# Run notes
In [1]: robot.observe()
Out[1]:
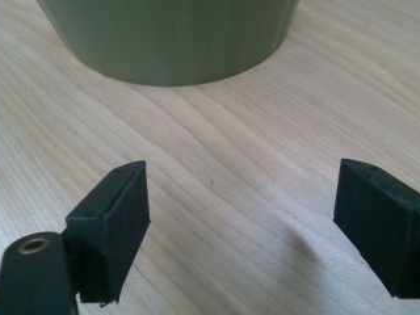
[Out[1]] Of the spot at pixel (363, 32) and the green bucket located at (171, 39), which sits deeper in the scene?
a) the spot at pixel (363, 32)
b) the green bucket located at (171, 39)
a
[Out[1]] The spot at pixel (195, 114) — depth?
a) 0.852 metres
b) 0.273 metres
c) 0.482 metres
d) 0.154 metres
d
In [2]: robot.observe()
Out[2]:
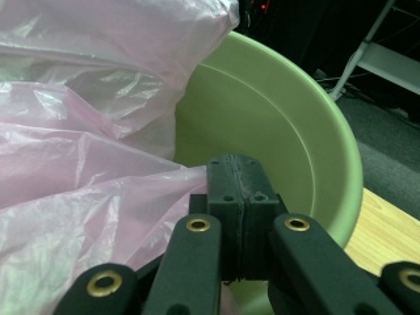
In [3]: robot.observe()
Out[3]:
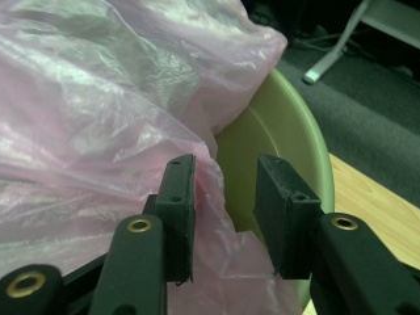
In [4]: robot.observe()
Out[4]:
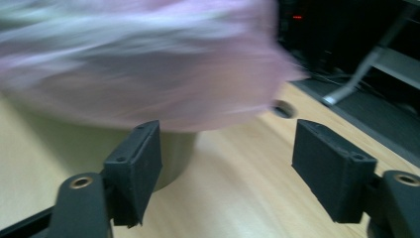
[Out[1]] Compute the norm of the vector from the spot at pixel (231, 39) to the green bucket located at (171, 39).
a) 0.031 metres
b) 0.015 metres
a
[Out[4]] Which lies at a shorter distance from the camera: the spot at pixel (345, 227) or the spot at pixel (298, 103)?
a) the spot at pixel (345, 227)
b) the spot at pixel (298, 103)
a
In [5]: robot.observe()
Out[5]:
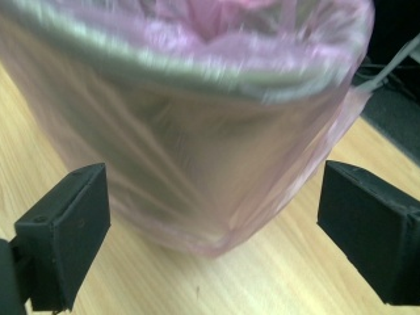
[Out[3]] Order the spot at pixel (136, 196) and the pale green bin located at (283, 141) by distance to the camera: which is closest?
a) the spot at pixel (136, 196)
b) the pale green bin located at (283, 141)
a
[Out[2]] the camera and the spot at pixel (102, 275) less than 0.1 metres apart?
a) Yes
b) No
a
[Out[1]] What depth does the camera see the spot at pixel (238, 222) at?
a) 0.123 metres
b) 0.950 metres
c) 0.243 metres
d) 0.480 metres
a
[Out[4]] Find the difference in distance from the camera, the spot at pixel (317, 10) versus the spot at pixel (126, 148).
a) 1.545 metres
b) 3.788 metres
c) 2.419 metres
a
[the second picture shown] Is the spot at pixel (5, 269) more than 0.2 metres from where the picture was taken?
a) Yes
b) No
b
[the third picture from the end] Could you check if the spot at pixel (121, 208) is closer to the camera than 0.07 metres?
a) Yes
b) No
b
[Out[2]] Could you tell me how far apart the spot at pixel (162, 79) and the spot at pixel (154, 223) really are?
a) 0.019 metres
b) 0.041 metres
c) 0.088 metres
c
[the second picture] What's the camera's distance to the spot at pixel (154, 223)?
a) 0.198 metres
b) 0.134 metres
b
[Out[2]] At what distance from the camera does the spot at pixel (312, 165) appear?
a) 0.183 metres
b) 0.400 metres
a
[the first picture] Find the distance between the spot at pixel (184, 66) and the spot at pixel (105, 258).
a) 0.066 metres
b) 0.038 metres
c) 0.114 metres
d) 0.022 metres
c
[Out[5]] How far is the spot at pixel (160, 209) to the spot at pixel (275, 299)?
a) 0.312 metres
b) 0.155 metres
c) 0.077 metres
b
